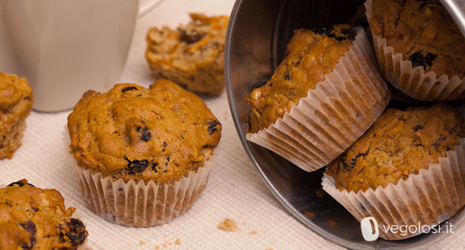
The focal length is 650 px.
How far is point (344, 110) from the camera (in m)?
0.298
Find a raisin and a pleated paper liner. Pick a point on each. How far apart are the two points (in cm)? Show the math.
Raisin: at (421, 59), depth: about 28.6 cm
Pleated paper liner: at (139, 194), depth: about 30.6 cm
Difference across the image: about 14.2 cm
Depth difference = 30.6 - 28.6 = 2.0 cm
Straight-line distance = sqrt(difference across the image^2 + depth difference^2) = sqrt(14.2^2 + 2.0^2) = 14.3 cm
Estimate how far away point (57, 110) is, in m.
0.394
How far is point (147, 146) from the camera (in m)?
0.297
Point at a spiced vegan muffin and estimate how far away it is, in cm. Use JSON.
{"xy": [142, 151], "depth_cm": 29.6}
